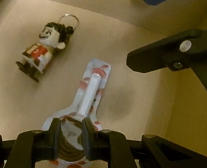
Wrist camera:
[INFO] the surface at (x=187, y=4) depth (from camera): 17.5 centimeters
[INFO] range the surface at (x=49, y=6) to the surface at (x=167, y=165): 23.5 centimeters
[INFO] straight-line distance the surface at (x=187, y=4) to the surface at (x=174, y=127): 11.9 centimeters
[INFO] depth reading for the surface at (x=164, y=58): 10.8 centimeters
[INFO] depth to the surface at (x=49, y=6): 24.2 centimeters
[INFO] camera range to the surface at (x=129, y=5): 20.6 centimeters
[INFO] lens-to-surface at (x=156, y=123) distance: 20.3 centimeters
